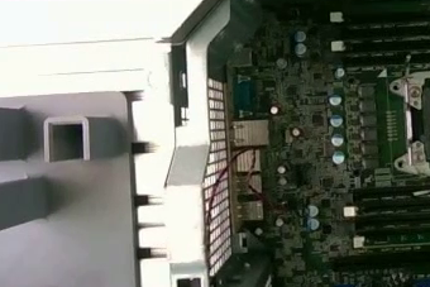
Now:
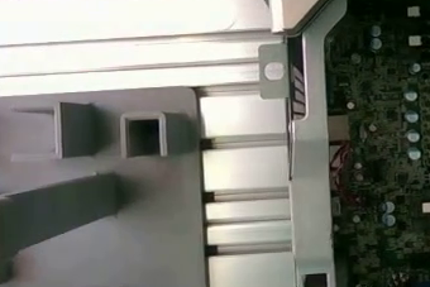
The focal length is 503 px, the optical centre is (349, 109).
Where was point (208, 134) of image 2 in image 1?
[139, 138]
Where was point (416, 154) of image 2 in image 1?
[340, 159]
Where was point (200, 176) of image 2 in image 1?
[131, 179]
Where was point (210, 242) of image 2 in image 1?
[142, 244]
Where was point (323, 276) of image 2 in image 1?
[197, 280]
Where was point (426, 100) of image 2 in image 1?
[352, 105]
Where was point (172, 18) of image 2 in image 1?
[104, 23]
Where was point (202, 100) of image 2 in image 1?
[134, 104]
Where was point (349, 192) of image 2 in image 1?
[274, 196]
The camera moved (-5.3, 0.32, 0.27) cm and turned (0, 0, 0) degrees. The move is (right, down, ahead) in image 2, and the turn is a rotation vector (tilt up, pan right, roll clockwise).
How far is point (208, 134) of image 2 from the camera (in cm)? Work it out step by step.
Match in image 1: (139, 138)
Lens distortion: small
With the camera's turn undone = (139, 138) rotated by (0, 0, 0) degrees = (139, 138)
Disparity in x = 139 - 208 = -69 px
Pixels from centre = 139 - 349 = -210 px
Depth = (focal length × move right - pixels from centre × move ahead) / disparity = (503 × (-5.3) - (-210) × 0.27) / (-69) = (-2665.9 - (-56.7)) / (-69) = -2609.2 / (-69) = 37.8 cm
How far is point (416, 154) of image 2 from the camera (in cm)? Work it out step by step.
Match in image 1: (340, 159)
Lens distortion: small
With the camera's turn undone = (340, 159) rotated by (0, 0, 0) degrees = (340, 159)
Disparity in x = 340 - 416 = -76 px
Pixels from centre = 340 - 349 = -9 px
Depth = (focal length × move right - pixels from centre × move ahead) / disparity = (503 × (-5.3) - (-9) × 0.27) / (-76) = (-2665.9 - (-2.43)) / (-76) = -2663.47 / (-76) = 35.0 cm
